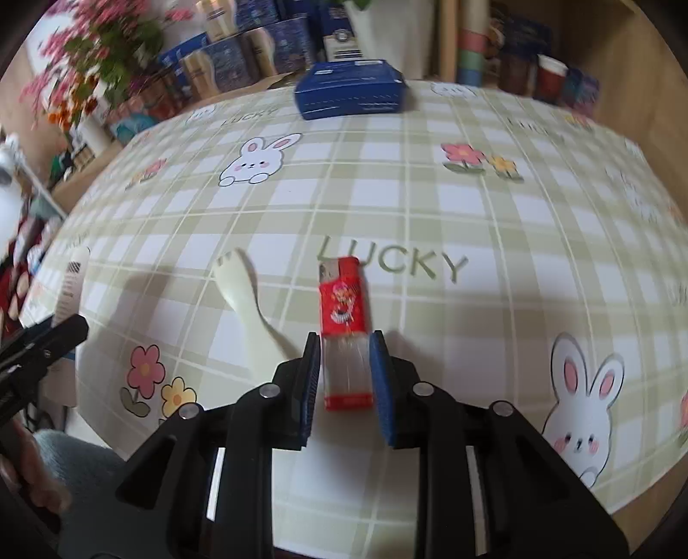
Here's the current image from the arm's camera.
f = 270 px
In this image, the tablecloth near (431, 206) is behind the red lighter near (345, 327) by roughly 5.0 centimetres.
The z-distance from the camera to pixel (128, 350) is 14.7 centimetres.
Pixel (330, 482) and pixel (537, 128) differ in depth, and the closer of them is pixel (330, 482).
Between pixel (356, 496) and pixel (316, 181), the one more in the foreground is pixel (356, 496).
